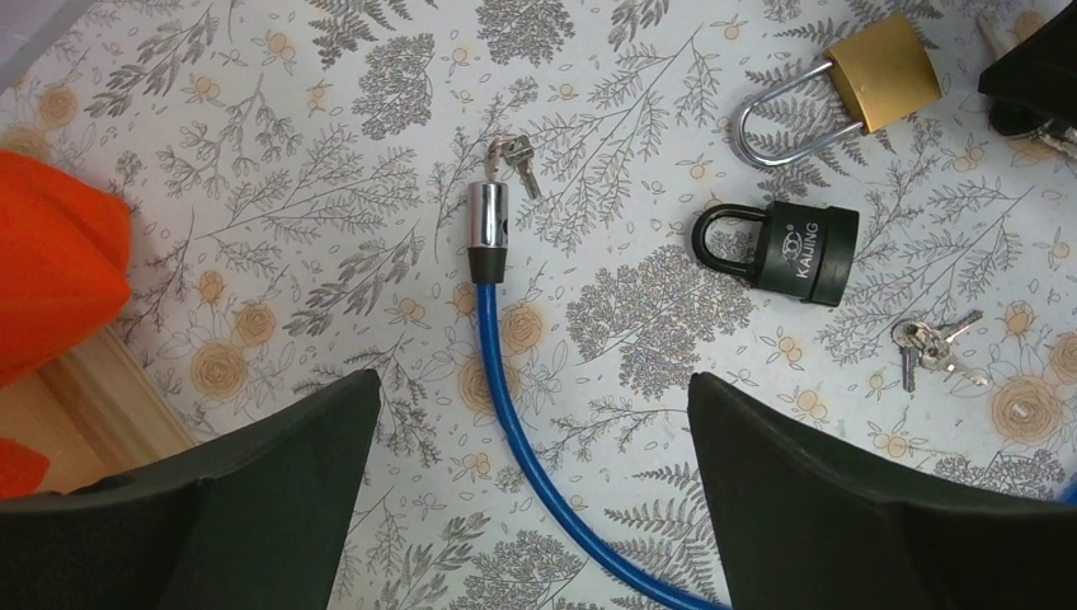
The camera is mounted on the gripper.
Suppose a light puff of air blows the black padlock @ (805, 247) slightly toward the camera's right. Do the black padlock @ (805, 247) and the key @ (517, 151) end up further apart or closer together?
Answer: further apart
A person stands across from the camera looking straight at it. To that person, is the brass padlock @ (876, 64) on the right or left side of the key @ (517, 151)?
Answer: left
